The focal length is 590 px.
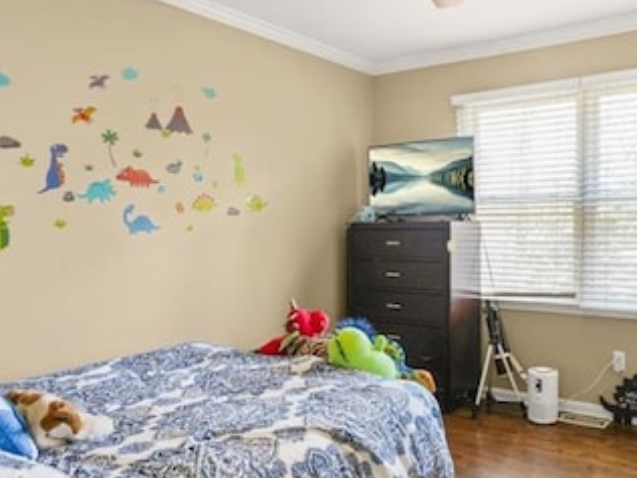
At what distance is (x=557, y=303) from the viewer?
3821mm

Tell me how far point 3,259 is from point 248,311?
1447mm

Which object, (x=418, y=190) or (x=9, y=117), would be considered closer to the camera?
(x=9, y=117)

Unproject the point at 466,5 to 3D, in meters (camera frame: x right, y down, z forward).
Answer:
(0.90, -1.41, 3.41)

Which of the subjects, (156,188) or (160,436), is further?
(156,188)

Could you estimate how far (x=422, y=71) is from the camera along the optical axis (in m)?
4.56

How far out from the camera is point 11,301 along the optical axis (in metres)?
2.95

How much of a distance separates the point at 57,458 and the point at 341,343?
1.22 m

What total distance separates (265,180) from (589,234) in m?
2.21

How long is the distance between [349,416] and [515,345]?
2378 mm

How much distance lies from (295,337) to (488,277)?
180 cm

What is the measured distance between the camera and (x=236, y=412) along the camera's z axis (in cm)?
211

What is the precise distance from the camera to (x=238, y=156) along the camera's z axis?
3.87 metres

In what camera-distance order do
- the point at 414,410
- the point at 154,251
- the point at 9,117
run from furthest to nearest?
the point at 154,251, the point at 9,117, the point at 414,410

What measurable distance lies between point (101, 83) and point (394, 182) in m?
2.00

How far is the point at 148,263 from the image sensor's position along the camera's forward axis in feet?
11.3

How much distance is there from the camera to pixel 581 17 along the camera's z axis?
3.49 metres

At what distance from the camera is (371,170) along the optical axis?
14.6 feet

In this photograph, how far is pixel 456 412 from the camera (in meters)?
3.99

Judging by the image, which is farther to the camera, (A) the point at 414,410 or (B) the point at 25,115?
(B) the point at 25,115

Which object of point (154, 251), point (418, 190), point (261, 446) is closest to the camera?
point (261, 446)

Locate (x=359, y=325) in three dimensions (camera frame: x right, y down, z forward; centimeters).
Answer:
(24, 47, 318)

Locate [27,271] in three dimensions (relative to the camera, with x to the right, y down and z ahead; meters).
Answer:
(-1.30, 0.15, 2.99)
